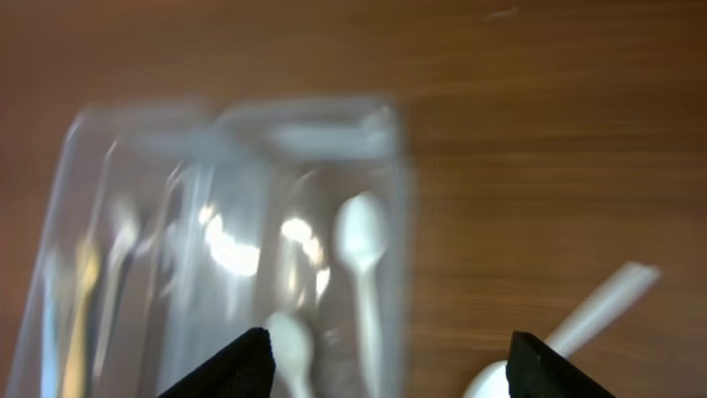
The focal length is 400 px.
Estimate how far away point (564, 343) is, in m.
0.28
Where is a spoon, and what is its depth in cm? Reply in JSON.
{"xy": [361, 229], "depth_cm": 32.8}
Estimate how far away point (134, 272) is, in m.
0.37
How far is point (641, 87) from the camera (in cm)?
29.9
